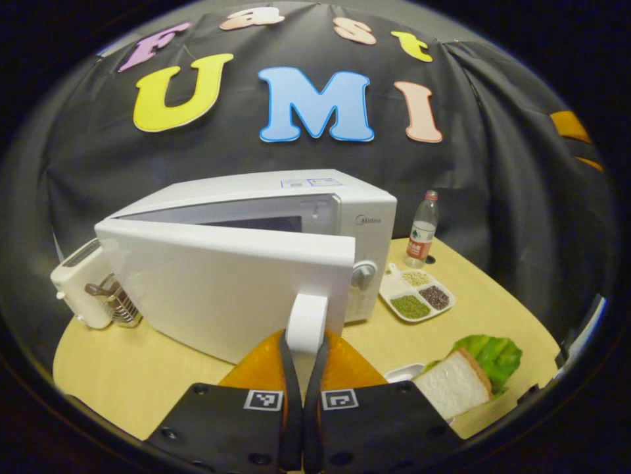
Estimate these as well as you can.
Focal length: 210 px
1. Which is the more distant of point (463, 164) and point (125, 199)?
point (463, 164)
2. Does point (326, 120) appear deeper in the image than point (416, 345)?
yep
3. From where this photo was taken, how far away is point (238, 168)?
54.9 cm
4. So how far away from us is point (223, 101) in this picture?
44.3 cm
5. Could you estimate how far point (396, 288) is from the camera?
45.2 cm
